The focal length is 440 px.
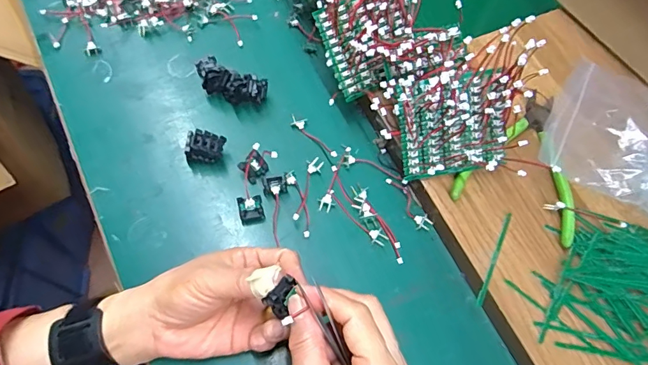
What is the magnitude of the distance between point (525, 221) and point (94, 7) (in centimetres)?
46.2

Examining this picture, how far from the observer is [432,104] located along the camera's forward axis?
35.0cm

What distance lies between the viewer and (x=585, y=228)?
0.370m

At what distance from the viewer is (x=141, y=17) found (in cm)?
44.6

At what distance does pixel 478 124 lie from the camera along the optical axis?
35.9 centimetres

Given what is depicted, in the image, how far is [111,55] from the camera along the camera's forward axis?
43.5cm

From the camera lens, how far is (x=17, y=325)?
0.308 m

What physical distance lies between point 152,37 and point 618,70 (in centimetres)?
47.4

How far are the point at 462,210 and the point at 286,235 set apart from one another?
0.151 meters

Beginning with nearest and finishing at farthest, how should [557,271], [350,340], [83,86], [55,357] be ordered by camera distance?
[350,340], [55,357], [557,271], [83,86]

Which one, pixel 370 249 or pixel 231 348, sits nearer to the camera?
pixel 231 348

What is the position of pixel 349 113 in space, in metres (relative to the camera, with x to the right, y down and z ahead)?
(0.025, -0.067, 0.428)

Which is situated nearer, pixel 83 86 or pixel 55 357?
pixel 55 357

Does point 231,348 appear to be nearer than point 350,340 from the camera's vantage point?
No

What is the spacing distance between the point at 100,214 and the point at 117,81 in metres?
0.136

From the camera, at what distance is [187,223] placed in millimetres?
373

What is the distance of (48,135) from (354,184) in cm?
53.4

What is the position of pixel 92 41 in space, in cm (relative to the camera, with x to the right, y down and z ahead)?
(-22.8, -13.9, 43.3)

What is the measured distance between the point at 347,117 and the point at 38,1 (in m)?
0.337

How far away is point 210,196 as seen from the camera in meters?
0.384

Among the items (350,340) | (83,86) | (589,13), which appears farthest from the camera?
(589,13)

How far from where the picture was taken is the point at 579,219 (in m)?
0.375

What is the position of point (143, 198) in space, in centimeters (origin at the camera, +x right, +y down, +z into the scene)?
(-15.5, 1.4, 37.8)
